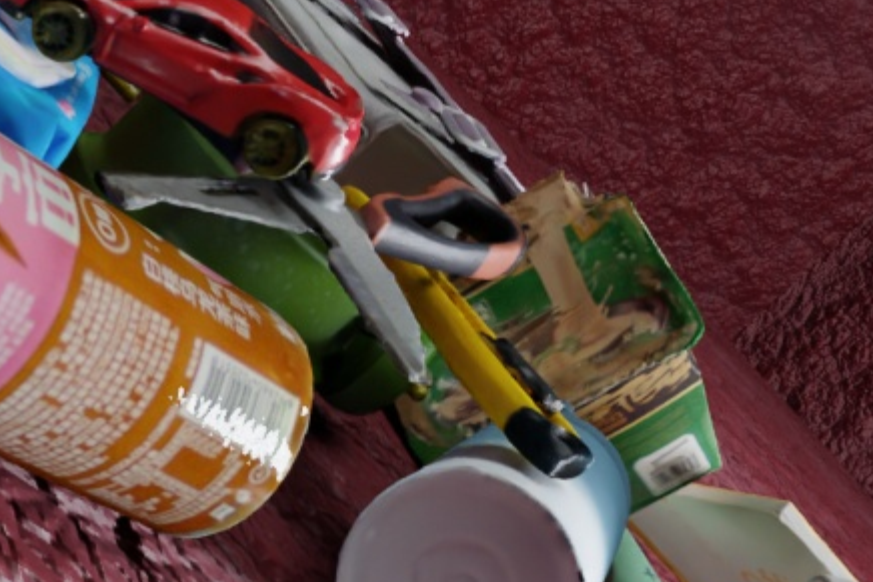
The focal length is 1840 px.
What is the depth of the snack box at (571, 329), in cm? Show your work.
Edges: (634, 206), (634, 504)
True size ≈ 12.1 cm
Size in the image = 504 - 206 = 298 px
Depth = focal length × true size / size in the image = 1840 × 12.1 / 298 = 74.7 cm
